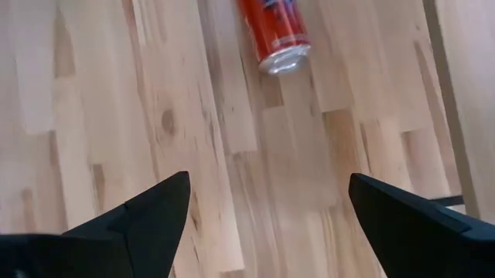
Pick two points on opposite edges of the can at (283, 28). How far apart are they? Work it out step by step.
Real span ≈ 5.7 cm
Endpoints: (251, 39), (301, 23)
Span in the image = sqrt((301 - 251)^2 + (39 - 23)^2) = 52 px
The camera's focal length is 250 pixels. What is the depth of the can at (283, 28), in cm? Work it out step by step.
Depth = focal length * real span / span in the image = 250 * 5.7 / 52 = 27.4 cm
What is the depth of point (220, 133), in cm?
32.5
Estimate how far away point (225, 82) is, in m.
0.329
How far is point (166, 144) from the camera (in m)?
0.327
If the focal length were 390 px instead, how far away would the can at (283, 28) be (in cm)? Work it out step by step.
Depth = focal length * real span / span in the image = 390 * 5.7 / 52 = 42.8 cm
